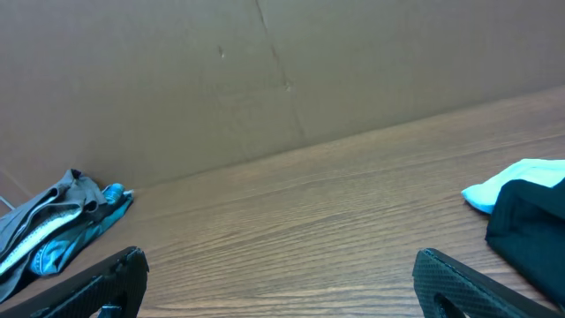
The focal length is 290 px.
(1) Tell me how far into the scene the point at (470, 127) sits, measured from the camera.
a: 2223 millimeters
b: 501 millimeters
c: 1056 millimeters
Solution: b
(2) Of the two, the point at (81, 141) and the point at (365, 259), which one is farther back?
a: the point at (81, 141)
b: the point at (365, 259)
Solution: a
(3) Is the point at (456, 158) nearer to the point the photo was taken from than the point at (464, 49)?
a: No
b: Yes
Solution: b
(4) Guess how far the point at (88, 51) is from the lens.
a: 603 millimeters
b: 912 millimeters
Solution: a
